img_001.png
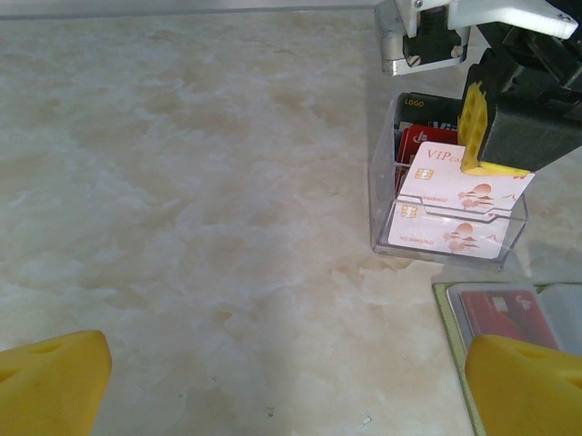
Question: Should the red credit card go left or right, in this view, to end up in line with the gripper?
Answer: Left.

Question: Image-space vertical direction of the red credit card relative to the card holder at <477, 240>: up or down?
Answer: Down.

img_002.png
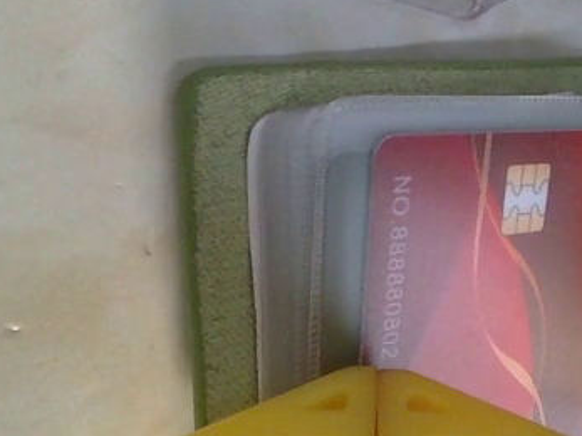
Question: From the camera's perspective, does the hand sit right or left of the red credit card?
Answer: Left.

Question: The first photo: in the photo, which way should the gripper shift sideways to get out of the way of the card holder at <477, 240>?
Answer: Left.

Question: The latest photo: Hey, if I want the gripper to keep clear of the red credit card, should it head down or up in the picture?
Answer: Down.

